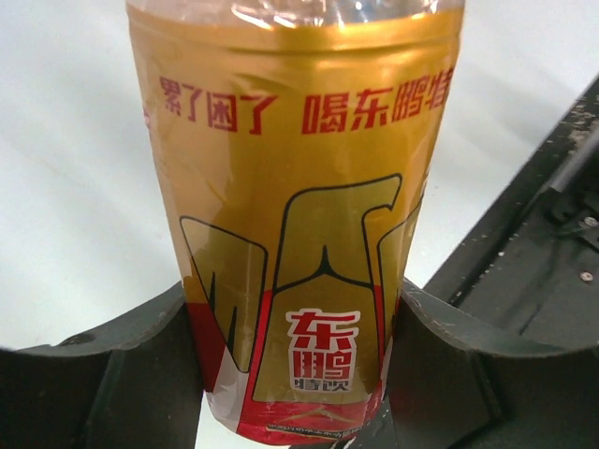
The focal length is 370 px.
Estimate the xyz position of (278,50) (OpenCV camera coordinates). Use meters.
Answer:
(-0.004, -0.027, 0.057)

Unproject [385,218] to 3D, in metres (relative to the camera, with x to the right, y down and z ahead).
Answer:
(0.017, -0.002, 0.077)

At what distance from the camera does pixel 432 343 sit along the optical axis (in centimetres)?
8.4

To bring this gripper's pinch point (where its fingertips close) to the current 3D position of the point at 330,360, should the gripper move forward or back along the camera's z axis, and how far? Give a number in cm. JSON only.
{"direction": "back", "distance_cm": 5.0}

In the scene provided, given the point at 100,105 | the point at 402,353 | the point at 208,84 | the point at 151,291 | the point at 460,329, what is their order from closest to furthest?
the point at 208,84 < the point at 460,329 < the point at 402,353 < the point at 151,291 < the point at 100,105

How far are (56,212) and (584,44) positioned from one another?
2.146ft

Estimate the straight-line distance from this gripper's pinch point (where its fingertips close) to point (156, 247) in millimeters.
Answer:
276

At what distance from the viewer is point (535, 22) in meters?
0.459

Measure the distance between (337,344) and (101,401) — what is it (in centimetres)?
5.5

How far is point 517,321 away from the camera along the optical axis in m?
0.351

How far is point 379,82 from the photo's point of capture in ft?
0.200

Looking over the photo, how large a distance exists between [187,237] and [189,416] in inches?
2.39

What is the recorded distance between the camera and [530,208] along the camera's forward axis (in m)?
0.389

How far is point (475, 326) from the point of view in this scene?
0.084 meters

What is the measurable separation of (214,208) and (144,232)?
0.347 metres

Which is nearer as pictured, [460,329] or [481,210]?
[460,329]

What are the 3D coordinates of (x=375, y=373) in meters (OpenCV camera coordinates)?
(0.022, 0.044, 0.111)

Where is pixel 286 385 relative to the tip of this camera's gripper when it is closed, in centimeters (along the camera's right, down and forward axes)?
(-0.3, 2.8, -4.3)

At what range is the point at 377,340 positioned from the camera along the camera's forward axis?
0.101 metres

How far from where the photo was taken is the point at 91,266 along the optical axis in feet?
1.236

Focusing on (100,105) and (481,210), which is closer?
(481,210)

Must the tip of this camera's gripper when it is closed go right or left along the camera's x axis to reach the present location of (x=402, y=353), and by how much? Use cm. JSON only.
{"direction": "right", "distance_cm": 3.1}

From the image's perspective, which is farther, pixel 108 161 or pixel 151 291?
pixel 108 161

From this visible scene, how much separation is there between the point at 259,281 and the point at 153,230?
13.34 inches

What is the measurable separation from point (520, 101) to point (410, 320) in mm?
434

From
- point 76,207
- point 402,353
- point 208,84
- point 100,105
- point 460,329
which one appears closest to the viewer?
point 208,84

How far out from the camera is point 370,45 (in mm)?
57
